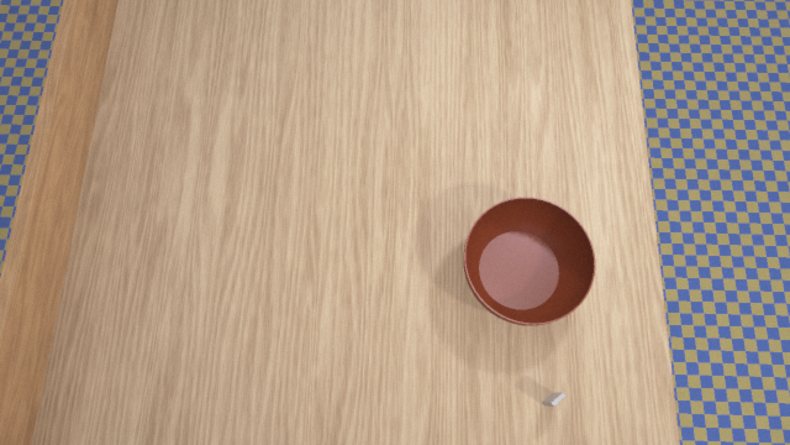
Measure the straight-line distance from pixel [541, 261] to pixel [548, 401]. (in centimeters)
20
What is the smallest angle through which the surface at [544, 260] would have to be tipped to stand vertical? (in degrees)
90
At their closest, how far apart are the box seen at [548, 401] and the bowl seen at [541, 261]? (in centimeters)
9
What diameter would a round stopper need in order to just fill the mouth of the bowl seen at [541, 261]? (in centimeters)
17
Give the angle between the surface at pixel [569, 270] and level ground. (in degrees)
54
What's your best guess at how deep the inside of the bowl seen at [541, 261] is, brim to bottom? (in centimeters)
7
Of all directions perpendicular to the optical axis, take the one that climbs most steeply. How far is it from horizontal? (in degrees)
17
